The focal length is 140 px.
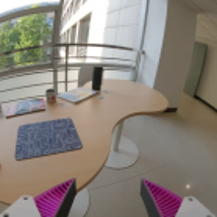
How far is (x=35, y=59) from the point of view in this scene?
190.5 cm

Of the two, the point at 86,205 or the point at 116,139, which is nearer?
the point at 86,205

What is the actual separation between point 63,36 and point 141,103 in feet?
5.920

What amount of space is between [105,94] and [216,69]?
15.860 feet

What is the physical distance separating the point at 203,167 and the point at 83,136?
1800mm

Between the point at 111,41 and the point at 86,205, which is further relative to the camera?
the point at 111,41

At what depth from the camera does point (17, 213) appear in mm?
55

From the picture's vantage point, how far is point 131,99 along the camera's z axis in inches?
43.64

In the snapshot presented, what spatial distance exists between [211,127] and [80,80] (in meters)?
3.072

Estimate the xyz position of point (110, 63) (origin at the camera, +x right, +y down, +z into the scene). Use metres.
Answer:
(0.030, -0.887, 2.560)

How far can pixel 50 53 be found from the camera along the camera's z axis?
1968mm

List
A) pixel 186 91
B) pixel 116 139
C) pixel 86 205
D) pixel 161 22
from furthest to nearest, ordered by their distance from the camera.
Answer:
pixel 186 91
pixel 161 22
pixel 116 139
pixel 86 205

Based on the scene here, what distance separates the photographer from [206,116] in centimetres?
313.4

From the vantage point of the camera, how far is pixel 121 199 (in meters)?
1.031

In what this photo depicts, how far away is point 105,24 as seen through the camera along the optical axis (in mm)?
2688

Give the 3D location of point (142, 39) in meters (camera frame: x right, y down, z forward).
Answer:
(0.669, -1.398, 2.420)

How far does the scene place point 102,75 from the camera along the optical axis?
1160 millimetres
